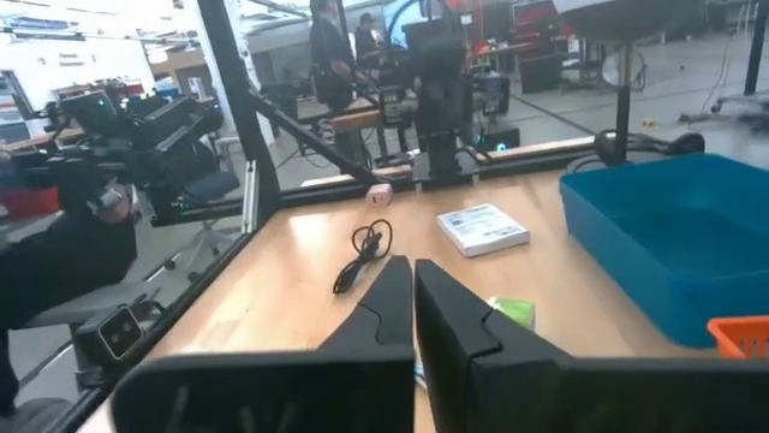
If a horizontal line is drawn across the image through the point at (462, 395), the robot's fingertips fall above it.
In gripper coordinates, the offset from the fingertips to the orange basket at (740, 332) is 21cm right, 10cm down and 10cm forward.
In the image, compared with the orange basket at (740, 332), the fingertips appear higher.
